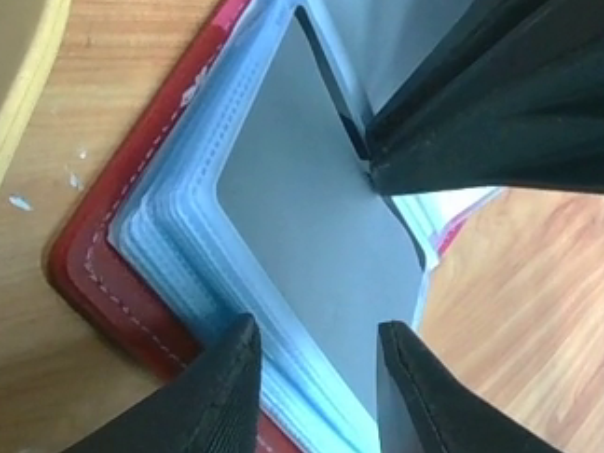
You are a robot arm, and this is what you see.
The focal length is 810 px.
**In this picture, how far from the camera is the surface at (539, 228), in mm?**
319 millimetres

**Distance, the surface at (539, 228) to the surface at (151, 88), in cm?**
21.5 centimetres

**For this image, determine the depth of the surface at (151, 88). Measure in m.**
0.144 metres

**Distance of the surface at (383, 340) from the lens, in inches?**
5.1 inches

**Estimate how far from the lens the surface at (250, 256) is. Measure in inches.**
5.7 inches

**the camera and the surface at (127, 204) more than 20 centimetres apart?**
no

